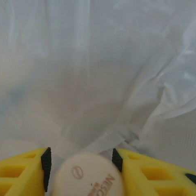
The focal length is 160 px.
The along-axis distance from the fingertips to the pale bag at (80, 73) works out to 9.4 cm.
